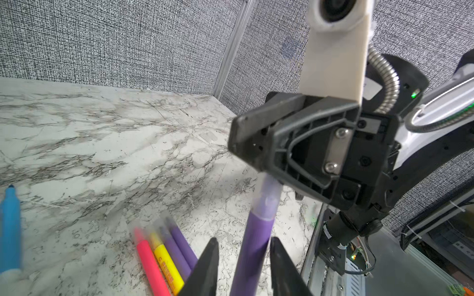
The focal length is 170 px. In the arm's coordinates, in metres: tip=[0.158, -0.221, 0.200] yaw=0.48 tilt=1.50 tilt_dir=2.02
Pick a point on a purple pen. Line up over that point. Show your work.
Purple pen: pixel (252, 246)
Spot straight below the gripper: (242, 244)
Gap right in the picture ~ 0.001 m
Gap up in the picture ~ -0.006 m
Picture right, in the arm's axes = (cos(yaw), sin(yaw)) = (cos(0.48), sin(0.48)) = (0.887, 0.462)
Picture up, in the arm's axes = (-sin(yaw), cos(yaw)) = (-0.462, 0.887)
Move = gap right * picture right + gap up * picture up = 0.001 * (0.887, 0.462) + (-0.006) * (-0.462, 0.887) = (0.004, -0.005) m
New position = tip + move = (0.158, -0.221) + (0.004, -0.005) = (0.162, -0.226) m
Distance to move = sqrt(0.004**2 + (-0.005)**2) = 0.006 m
Already lined up (within 0.02 m)? 0.006 < 0.02, so yes
